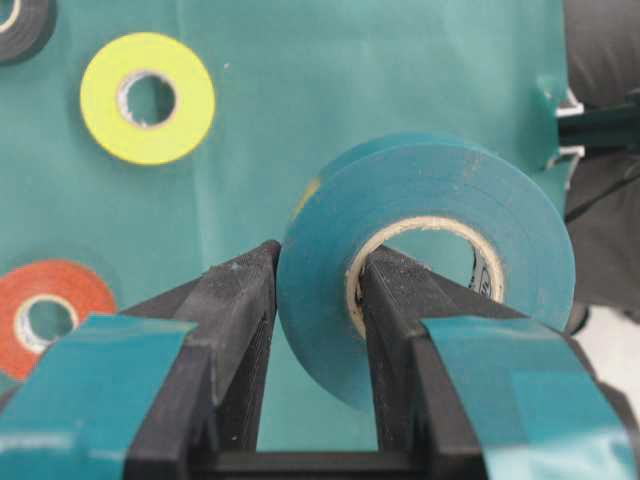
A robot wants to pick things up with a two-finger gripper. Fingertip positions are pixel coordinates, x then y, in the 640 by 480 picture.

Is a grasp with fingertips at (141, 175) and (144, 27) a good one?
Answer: Yes

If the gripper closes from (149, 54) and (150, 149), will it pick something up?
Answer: No

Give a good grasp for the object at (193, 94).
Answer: [[109, 162], [193, 40]]

